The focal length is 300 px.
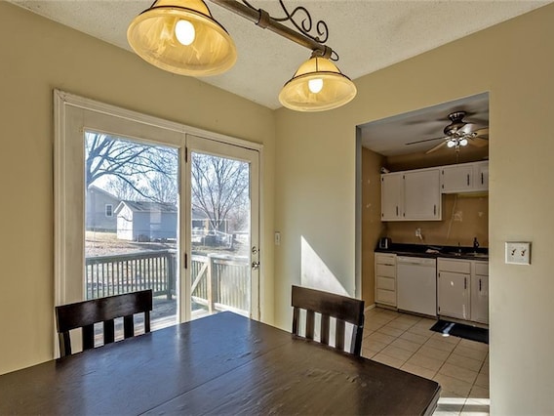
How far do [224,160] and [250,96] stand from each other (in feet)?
2.19

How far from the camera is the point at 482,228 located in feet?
13.8

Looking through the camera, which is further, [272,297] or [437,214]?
[437,214]

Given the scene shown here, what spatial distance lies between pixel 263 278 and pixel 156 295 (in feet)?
3.62

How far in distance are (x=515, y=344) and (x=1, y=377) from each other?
8.05 ft

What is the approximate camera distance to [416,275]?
424 cm

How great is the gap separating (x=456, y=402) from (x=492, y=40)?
2456 mm

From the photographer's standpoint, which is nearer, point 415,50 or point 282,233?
point 415,50

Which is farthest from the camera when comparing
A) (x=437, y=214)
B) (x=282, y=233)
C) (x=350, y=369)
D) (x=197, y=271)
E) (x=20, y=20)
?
(x=437, y=214)

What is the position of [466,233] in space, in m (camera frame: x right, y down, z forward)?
(2.70, 0.37, 4.33)

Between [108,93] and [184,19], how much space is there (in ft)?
4.63

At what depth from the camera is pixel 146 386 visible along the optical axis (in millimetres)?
1018

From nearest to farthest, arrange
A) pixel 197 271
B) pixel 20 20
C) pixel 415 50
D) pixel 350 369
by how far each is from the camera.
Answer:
pixel 350 369 < pixel 20 20 < pixel 415 50 < pixel 197 271

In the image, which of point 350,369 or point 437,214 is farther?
point 437,214

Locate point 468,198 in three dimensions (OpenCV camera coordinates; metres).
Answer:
(2.73, -0.13, 4.34)

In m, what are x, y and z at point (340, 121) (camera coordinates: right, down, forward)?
(0.55, -0.74, 2.58)

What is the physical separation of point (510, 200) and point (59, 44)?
9.23ft

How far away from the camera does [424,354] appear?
9.88ft

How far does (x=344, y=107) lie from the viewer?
2.53 m

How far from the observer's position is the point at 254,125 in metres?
2.94

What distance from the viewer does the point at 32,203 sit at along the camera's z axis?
1635 mm

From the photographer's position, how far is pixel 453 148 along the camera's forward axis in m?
4.33

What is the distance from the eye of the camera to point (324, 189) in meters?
2.70
